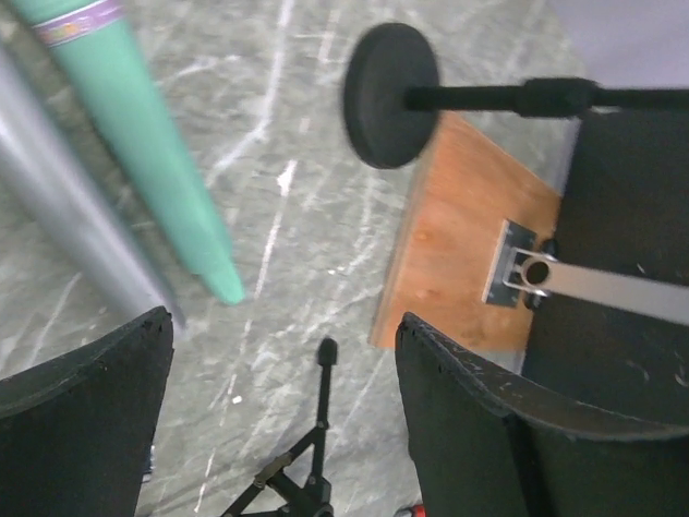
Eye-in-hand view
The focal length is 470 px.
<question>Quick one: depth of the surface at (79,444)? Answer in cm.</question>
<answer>8.3 cm</answer>
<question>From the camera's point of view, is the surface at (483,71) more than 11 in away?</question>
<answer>yes</answer>
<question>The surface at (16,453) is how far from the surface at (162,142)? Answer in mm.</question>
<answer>184 mm</answer>
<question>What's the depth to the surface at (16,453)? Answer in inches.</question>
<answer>2.5 in</answer>
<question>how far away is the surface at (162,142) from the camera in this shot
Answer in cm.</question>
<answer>22.2 cm</answer>
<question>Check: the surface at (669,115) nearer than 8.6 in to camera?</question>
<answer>no</answer>
